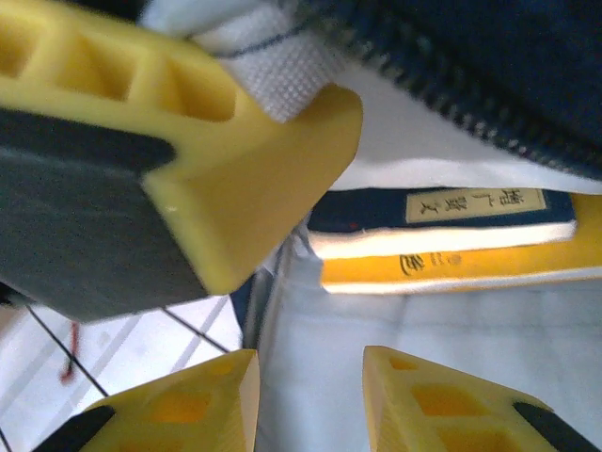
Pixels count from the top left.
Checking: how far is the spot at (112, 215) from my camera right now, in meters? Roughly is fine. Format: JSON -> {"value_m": 0.04}
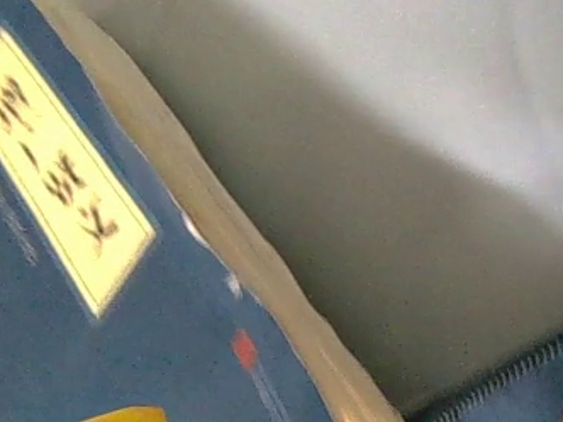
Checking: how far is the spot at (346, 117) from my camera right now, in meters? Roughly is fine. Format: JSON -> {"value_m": 0.22}
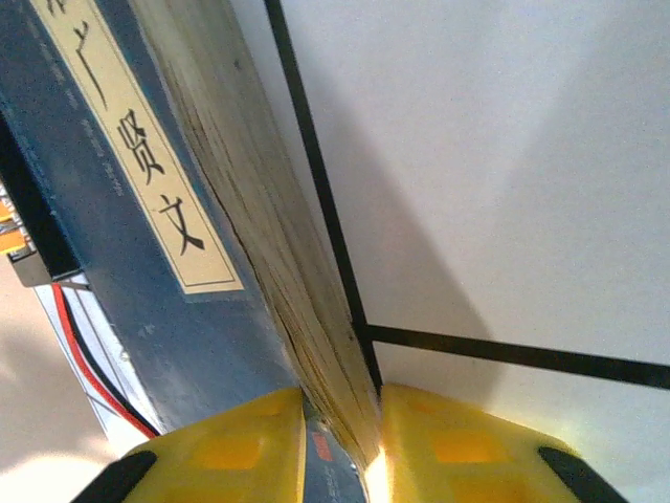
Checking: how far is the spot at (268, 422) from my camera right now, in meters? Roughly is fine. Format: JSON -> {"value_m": 0.07}
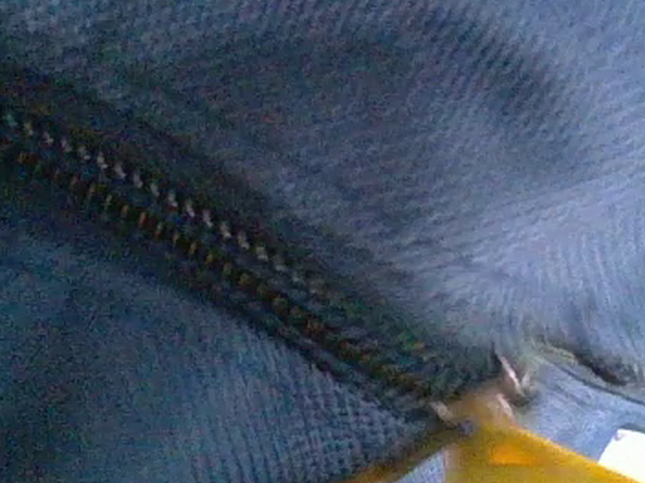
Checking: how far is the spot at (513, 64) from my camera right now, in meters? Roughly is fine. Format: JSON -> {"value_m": 0.06}
